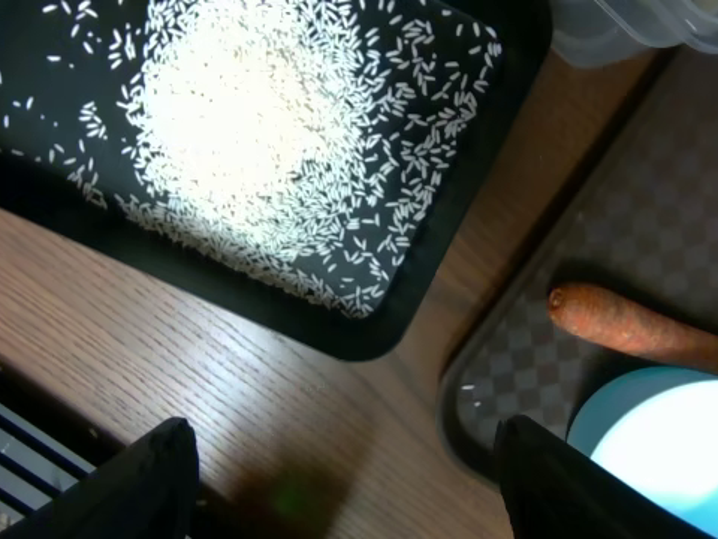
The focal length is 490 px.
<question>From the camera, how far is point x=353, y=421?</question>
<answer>28.4 centimetres</answer>
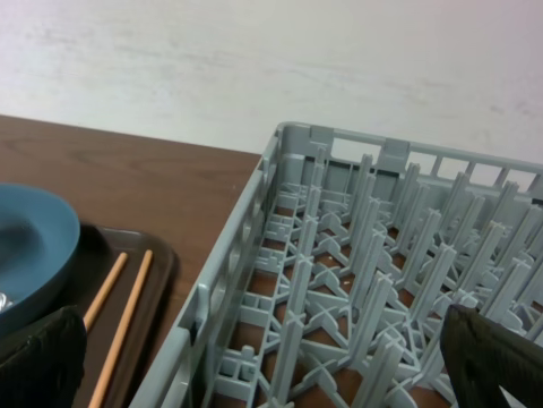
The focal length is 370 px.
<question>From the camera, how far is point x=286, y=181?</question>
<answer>50.1 centimetres</answer>
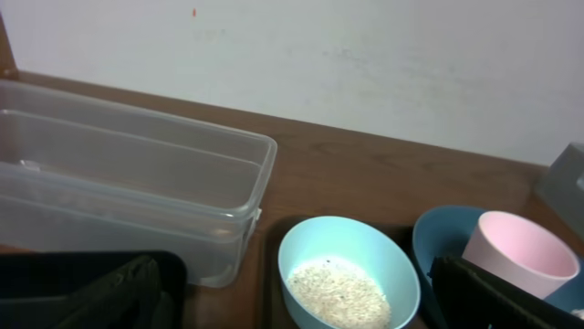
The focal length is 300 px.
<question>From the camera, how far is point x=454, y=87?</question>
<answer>56.8 centimetres</answer>
